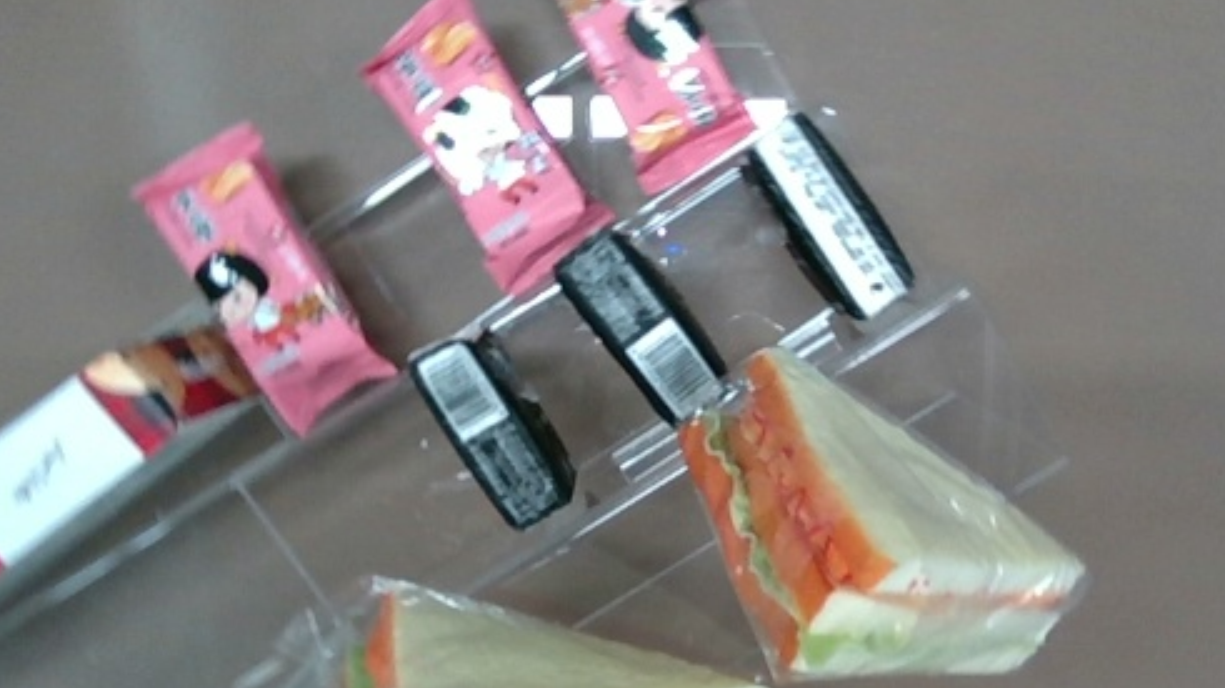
**Question:** What size is the sandwich @ x=878, y=559 along its longest edge?
**Answer:** ~14.1 centimetres

